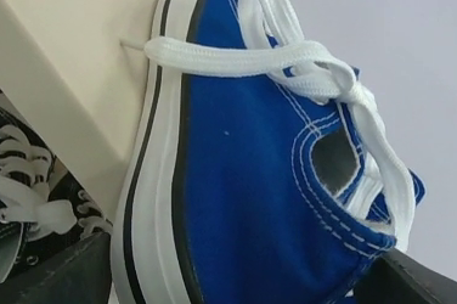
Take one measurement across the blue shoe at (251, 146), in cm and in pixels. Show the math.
Actual size ~ 10.1 cm
Opposite edges: (111, 254), (353, 69)
Size in pixels = sqrt((353 - 111)**2 + (254 - 69)**2) = 305 px
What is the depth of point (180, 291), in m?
0.12
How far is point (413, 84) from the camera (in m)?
0.39
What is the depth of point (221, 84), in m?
0.16
